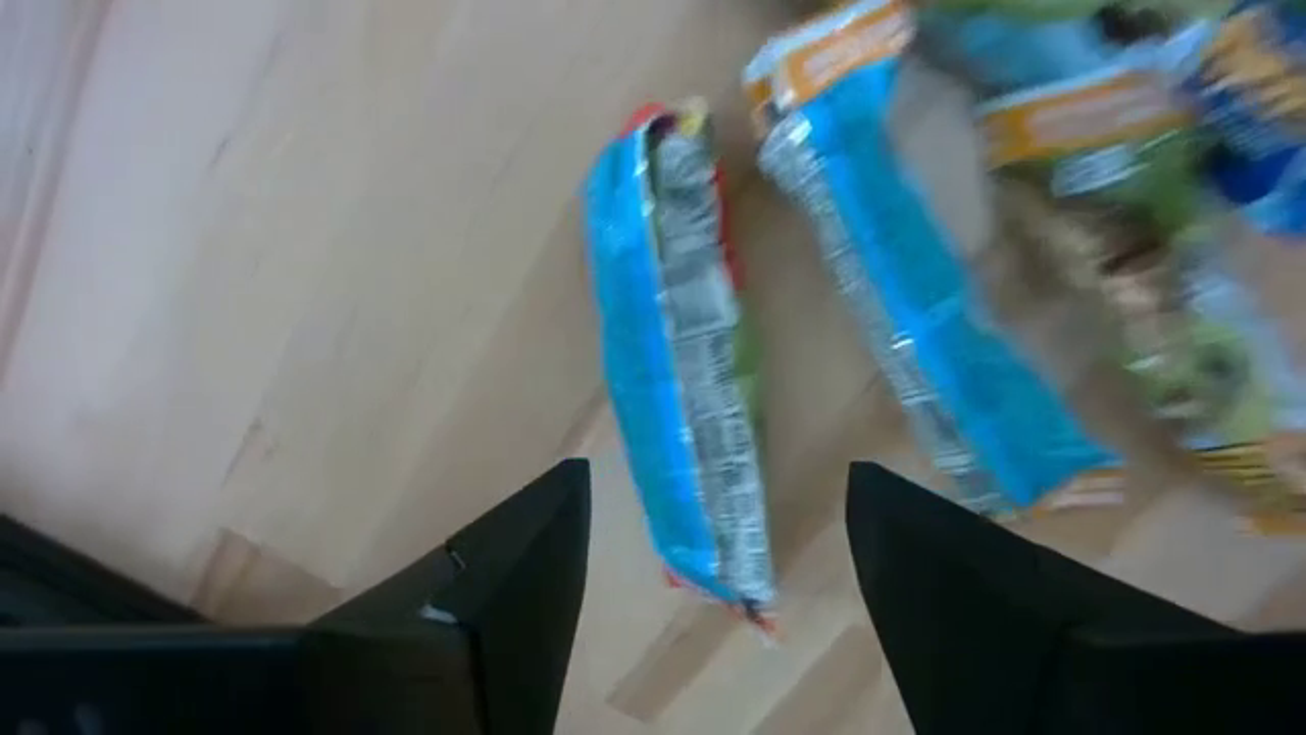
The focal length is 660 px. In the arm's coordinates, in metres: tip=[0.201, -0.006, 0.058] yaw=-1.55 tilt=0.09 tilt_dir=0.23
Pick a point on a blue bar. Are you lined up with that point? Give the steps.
Blue bar: pixel (684, 368)
Spot straight below the gripper: (707, 410)
Gap right in the picture ≈ -0.005 m
Gap up in the picture ≈ 0.010 m
Picture right, in the arm's axes = (cos(yaw), sin(yaw)) = (cos(-1.55), sin(-1.55)) = (0.021, -1.000)
Picture up, in the arm's axes = (-sin(yaw), cos(yaw)) = (1.000, 0.021)
Move = gap right * picture right + gap up * picture up = -0.005 * (0.021, -1.000) + 0.010 * (1.000, 0.021) = (0.010, 0.005) m
Goal = tip + move = (0.201, -0.006) + (0.010, 0.005) = (0.211, -0.001) m
Distance to move = sqrt(0.010^2 + 0.005^2) = 0.011 m
Lined up (within 0.02 m)? 0.011 < 0.02, so yes
